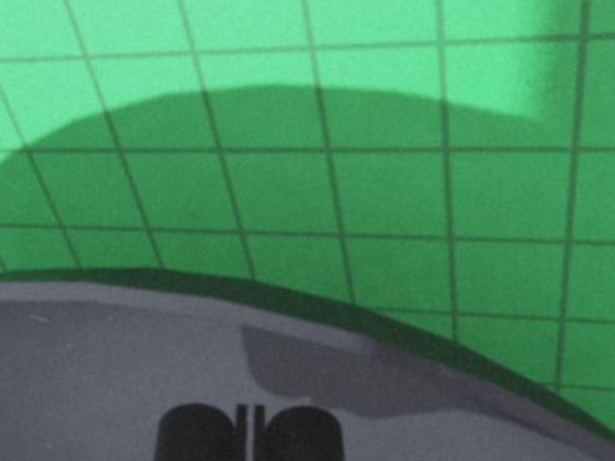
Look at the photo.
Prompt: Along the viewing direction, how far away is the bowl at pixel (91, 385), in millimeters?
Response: ~161 millimeters

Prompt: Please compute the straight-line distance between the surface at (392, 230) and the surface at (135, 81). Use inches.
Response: ~1.7 inches

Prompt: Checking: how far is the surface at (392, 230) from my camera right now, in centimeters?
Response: ~12.3 centimeters

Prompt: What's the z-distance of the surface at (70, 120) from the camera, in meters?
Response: ~0.121 meters

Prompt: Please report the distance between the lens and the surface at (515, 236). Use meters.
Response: ~0.119 meters

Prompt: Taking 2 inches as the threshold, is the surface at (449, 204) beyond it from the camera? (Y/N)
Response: Y

